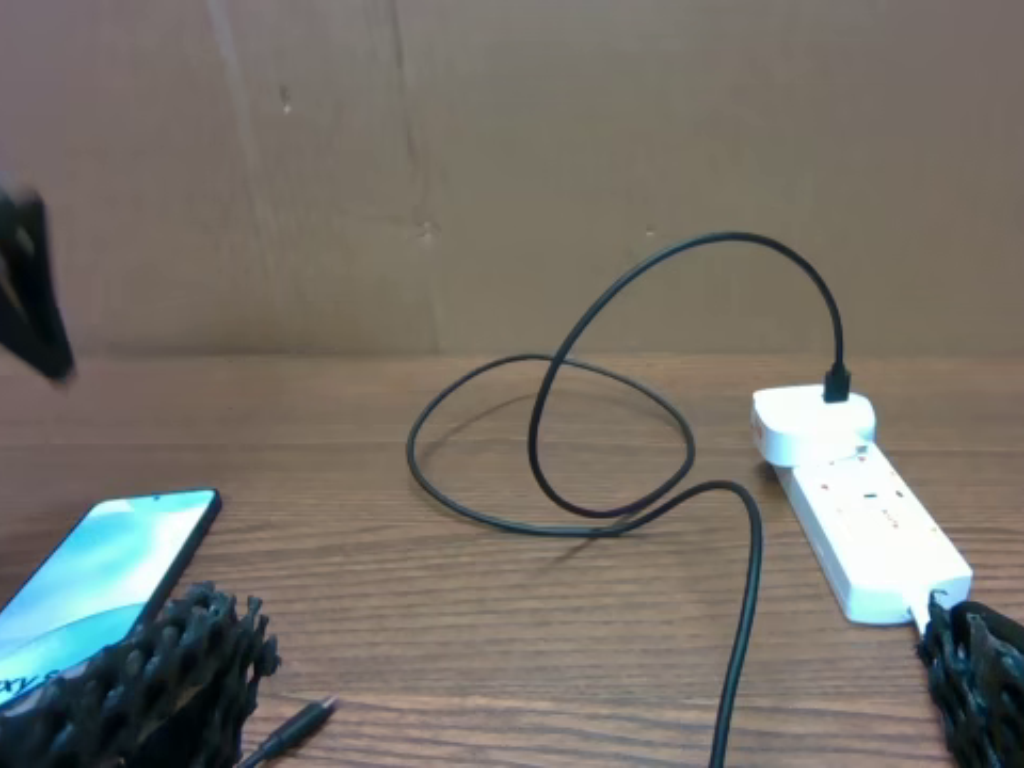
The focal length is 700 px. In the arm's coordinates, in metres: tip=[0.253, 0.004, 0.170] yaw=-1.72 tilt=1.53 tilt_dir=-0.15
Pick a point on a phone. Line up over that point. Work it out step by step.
Phone: at (97, 587)
Where the gripper would land: below the image
Offset right in the image ~ -0.269 m
Offset up in the image ~ 0.198 m
Image right, in the arm's axes = (cos(yaw), sin(yaw)) = (cos(-1.72), sin(-1.72)) = (-0.149, -0.989)
Image up, in the arm's axes = (-sin(yaw), cos(yaw)) = (0.989, -0.149)
Move = offset right * image right + offset up * image up = -0.269 * (-0.149, -0.989) + 0.198 * (0.989, -0.149) = (0.236, 0.237) m
Goal = tip + move = (0.253, 0.004) + (0.236, 0.237) = (0.489, 0.241) m
Length of the move = sqrt(0.236**2 + 0.237**2) = 0.334 m
Lined up before moving (within 0.02 m)? 0.334 >= 0.02, so no
